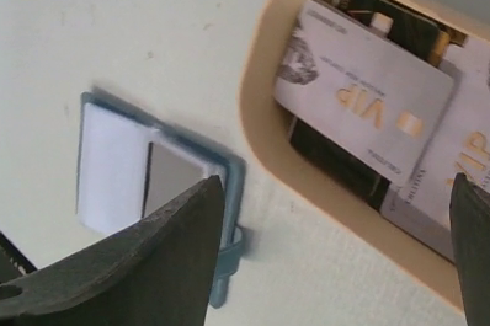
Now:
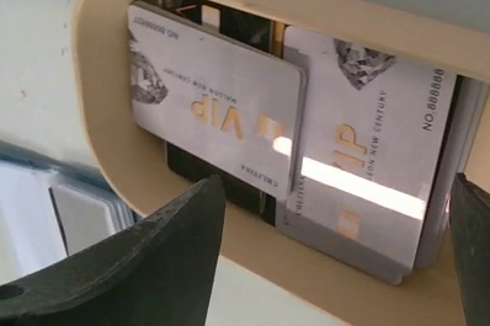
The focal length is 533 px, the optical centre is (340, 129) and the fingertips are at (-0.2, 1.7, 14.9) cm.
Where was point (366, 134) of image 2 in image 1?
out of view
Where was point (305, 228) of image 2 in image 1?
[410, 216]
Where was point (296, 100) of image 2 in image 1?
[442, 104]
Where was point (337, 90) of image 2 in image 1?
[480, 103]
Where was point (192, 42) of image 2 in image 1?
[359, 39]
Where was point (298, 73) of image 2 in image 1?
[451, 82]
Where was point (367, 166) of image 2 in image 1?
[487, 171]
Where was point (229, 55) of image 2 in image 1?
[391, 57]
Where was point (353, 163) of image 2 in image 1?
[476, 166]
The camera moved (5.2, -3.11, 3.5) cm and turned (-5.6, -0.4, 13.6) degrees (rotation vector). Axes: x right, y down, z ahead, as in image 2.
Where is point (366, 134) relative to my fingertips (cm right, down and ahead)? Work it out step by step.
Same point in image 1: out of view, so can't triangulate
Depth by eye ≈ 17.6 cm
Right of the camera = (x − centre x) × depth / focal length = (366 − 340) × 17.6 / 533 = 0.9 cm
Down from the camera = (y − centre y) × depth / focal length = (134 − 129) × 17.6 / 533 = 0.2 cm
Offset = (right, down, depth) − fingertips = (0.9, 0.2, 17.6) − (-0.2, 1.7, 14.9) = (1.1, -1.5, 2.7) cm
Would closing now pinch that exact spot? no
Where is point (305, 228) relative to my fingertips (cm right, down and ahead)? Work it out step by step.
Same point in image 1: (410, 216)
Lens distortion: small
With the camera's turn undone = (410, 216) rotated by (5.6, 0.4, -13.6) degrees = (425, 145)
Parallax in x = 425 − 305 = 120 px
Pixels from centre = 425 − 340 = 85 px
Depth = (focal length × move right − pixels from centre × move ahead) / parallax = (533 × 5.2 − 85 × 3.5) / 120 = (2771.6 − 297.5) / 120 = 2474.1 / 120 = 20.6 cm
Right of the camera = (x − centre x) × depth / focal length = (305 − 340) × 20.6 / 533 = -1.4 cm
Down from the camera = (y − centre y) × depth / focal length = (228 − 129) × 20.6 / 533 = 3.8 cm
Offset = (right, down, depth) − fingertips = (-1.4, 3.8, 20.6) − (-0.2, 1.7, 14.9) = (-1.2, 2.1, 5.7) cm
Would closing now pinch that exact spot? no
